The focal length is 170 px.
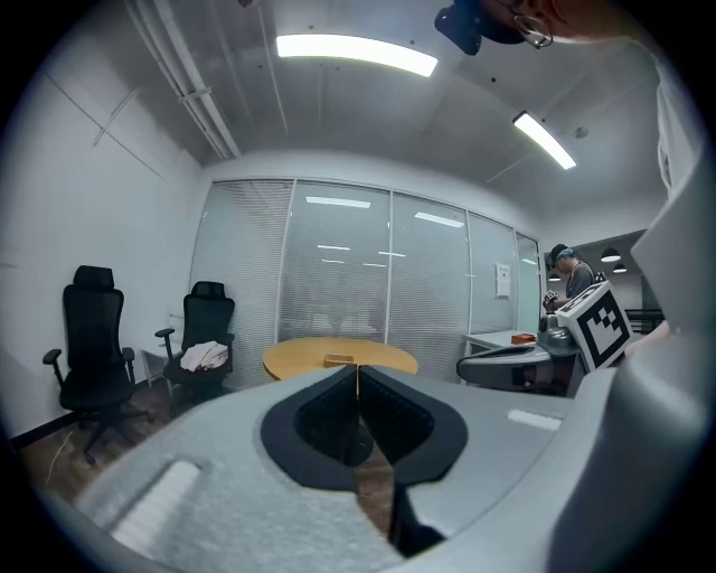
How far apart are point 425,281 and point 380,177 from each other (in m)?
1.365

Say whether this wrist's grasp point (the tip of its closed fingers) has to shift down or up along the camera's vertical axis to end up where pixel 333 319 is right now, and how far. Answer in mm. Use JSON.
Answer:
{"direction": "down", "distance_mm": 311}

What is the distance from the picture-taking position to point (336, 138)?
1.812 meters

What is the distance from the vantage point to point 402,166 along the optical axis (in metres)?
1.918

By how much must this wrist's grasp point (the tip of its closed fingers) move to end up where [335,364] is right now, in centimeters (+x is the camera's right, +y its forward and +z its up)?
(-13.3, 75.9, -39.3)

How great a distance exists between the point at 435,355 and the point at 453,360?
298mm

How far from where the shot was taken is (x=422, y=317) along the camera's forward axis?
178.5 cm

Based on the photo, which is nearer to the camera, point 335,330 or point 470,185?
point 335,330

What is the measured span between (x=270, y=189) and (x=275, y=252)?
765 mm

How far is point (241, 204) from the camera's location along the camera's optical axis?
1589 millimetres

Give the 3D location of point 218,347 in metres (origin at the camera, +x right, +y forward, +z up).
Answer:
(-1.233, 1.194, -0.572)

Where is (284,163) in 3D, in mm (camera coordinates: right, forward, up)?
(-882, 1695, 1439)

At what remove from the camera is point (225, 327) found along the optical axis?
136.5 centimetres

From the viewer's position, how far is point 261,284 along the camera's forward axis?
157.5cm

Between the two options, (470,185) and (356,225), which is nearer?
(356,225)

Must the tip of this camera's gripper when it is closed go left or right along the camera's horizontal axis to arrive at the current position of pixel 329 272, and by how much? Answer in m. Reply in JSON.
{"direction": "left", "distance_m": 0.295}

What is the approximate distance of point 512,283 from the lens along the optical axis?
2.075m

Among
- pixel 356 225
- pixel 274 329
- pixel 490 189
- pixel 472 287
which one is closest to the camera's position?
pixel 274 329

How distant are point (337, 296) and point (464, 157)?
2.965m

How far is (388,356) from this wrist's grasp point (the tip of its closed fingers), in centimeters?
110.6

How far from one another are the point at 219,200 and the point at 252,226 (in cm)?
61.4

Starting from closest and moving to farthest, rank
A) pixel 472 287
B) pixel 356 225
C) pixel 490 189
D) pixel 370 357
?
pixel 370 357 → pixel 356 225 → pixel 472 287 → pixel 490 189

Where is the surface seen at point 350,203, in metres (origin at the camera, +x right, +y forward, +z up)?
(-0.080, 1.775, 0.892)

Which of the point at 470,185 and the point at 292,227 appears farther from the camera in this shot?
the point at 470,185

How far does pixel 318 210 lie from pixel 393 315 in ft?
4.504

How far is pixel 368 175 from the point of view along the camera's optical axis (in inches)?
72.36

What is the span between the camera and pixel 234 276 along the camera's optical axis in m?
1.534
